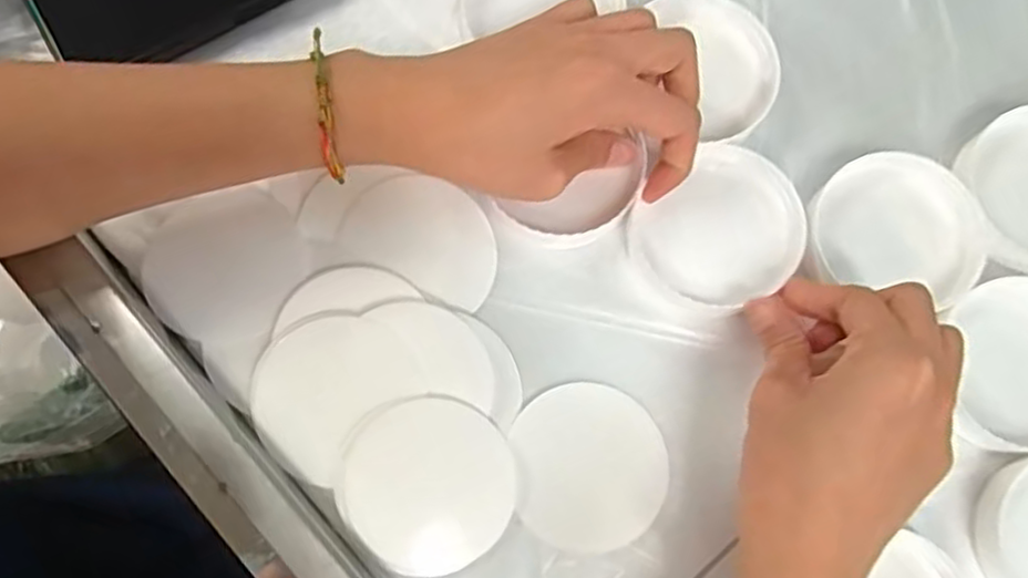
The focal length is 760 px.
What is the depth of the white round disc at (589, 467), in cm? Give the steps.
Endpoints: (586, 381), (586, 554)
Physical size ≈ 7.7 cm
Size in the image = 554 - 381 = 173 px
Distance = focal length · physical size / size in the image = 760 · 7.7 / 173 = 33.8 cm
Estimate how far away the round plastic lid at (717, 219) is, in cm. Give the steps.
Endpoints: (627, 229), (807, 229)
Physical size ≈ 8.4 cm
Size in the image = 807 - 627 = 180 px
Distance = focal length · physical size / size in the image = 760 · 8.4 / 180 = 35.5 cm
